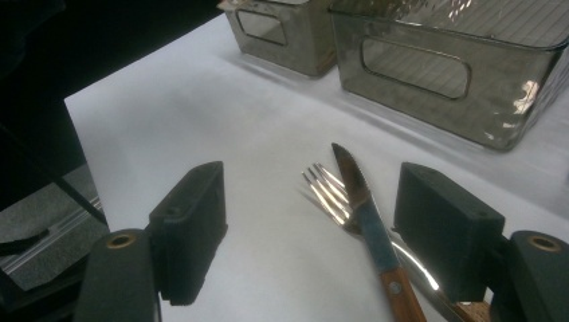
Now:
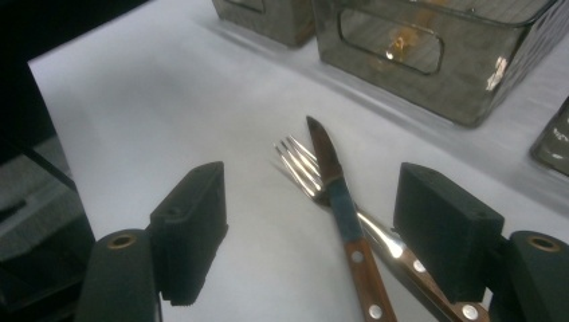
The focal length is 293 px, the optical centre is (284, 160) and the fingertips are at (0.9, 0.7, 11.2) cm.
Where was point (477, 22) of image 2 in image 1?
[504, 47]
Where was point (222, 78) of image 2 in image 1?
[245, 108]
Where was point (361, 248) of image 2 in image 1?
[399, 279]
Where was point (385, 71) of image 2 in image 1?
[409, 97]
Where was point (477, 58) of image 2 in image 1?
[505, 82]
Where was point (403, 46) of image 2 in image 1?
[426, 72]
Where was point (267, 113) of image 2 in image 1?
[291, 141]
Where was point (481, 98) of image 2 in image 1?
[512, 121]
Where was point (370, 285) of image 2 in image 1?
[411, 319]
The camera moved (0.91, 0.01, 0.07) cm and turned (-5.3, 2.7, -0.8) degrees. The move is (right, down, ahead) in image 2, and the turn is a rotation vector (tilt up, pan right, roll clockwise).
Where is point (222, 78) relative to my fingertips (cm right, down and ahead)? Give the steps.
Match in image 1: (245, 108)
Lens distortion: small
Corrected for the turn = (245, 108) rotated by (5.3, -2.7, 0.8) degrees = (231, 78)
Parallax in x = 231 - 222 = 9 px, too small to triangulate
Depth by eye ≈ 29.3 cm
Right of the camera = (x - centre x) × depth / focal length = (222 - 284) × 29.3 / 293 = -6.2 cm
Down from the camera = (y - centre y) × depth / focal length = (78 - 160) × 29.3 / 293 = -8.2 cm
Offset = (right, down, depth) - fingertips = (-6.2, -8.2, 29.3) - (0.9, 0.7, 11.2) = (-7.1, -8.9, 18.1) cm
Between the fingers? no
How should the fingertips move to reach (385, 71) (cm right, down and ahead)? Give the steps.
Match in image 1: (409, 97)
Lens distortion: small
Corrected for the turn = (409, 97) rotated by (5.3, -2.7, 0.8) degrees = (397, 71)
Parallax in x = 397 - 385 = 12 px
Pixels from centre = 397 - 284 = 113 px
Depth = (focal length × move right - pixels from centre × move ahead) / parallax = (293 × 0.91 - 113 × 0.07) / 12 = (266.63 - 7.91) / 12 = 258.72 / 12 = 21.6 cm
Right of the camera = (x - centre x) × depth / focal length = (385 - 284) × 21.6 / 293 = 7.4 cm
Down from the camera = (y - centre y) × depth / focal length = (71 - 160) × 21.6 / 293 = -6.6 cm
Offset = (right, down, depth) - fingertips = (7.4, -6.6, 21.6) - (0.9, 0.7, 11.2) = (6.5, -7.3, 10.4) cm
Between the fingers? no
